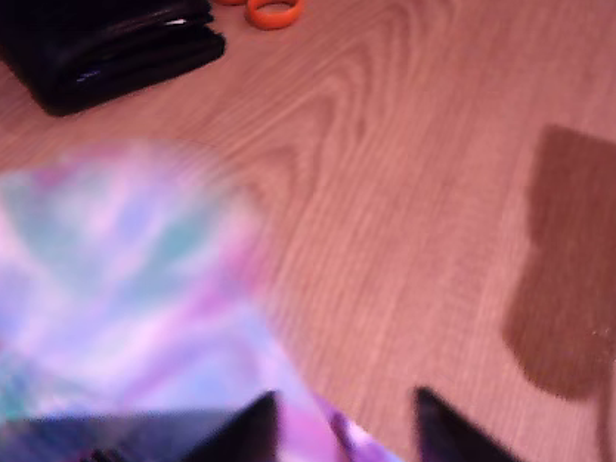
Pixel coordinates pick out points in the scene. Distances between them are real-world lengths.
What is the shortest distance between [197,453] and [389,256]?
158 millimetres

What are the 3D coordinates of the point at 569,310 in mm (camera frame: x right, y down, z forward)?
(95, 29, 239)

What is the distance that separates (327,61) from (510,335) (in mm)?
168

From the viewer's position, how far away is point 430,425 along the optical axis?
111 mm

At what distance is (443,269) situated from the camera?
0.815 feet

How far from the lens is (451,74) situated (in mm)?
330

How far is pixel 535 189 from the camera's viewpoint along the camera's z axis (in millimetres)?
280

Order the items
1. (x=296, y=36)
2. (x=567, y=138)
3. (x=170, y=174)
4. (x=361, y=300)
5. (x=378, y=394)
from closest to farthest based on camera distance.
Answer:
(x=378, y=394) < (x=361, y=300) < (x=170, y=174) < (x=567, y=138) < (x=296, y=36)

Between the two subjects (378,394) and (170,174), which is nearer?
(378,394)

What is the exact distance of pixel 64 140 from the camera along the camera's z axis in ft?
0.924

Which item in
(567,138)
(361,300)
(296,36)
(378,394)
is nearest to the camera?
(378,394)

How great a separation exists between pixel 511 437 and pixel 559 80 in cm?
19.8

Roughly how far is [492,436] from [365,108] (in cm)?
16.2

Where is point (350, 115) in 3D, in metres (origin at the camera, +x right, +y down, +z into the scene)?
(0.019, -0.052, 0.304)

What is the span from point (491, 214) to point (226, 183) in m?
0.107

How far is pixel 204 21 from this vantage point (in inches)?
12.57

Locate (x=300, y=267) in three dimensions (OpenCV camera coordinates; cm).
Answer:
(-0.3, 1.4, 24.5)

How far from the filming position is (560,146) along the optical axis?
0.982ft

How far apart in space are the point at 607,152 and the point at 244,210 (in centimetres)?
16.5

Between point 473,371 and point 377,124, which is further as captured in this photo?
point 377,124

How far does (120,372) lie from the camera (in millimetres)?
201

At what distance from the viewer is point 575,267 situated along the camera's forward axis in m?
0.253
